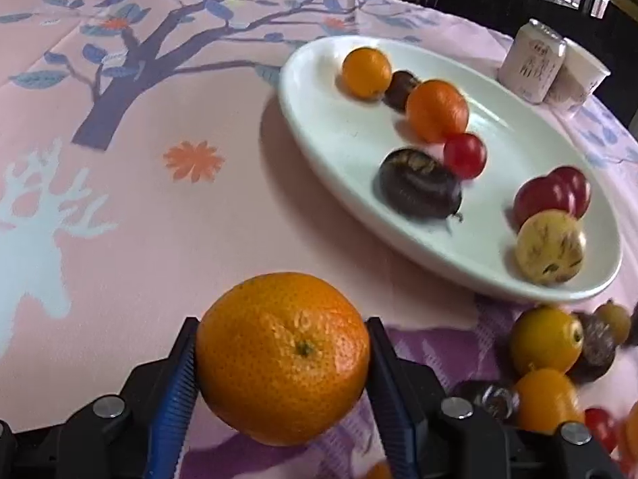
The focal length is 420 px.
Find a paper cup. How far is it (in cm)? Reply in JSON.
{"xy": [581, 73], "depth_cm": 36.6}
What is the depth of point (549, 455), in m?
0.060
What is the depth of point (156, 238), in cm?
17.9
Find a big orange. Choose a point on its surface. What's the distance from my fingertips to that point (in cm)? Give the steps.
Where the fingertips would meet: at (280, 335), depth ≈ 13.1 cm
Big orange: at (281, 347), depth ≈ 9.1 cm
Forward = object depth - fingertip depth = 9.1 - 13.1 = -4.0 cm
Right of the fingertips ≈ 0.0 cm
Down from the fingertips ≈ -0.8 cm
Straight-line distance = √(forward² + right² + down²) = √((-4.0)² + 0.0² + (-0.8)²) = 4.1 cm
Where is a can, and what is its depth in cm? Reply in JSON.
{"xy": [532, 63], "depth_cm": 37.7}
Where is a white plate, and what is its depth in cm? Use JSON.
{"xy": [345, 136], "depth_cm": 24.8}
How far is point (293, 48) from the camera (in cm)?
33.2
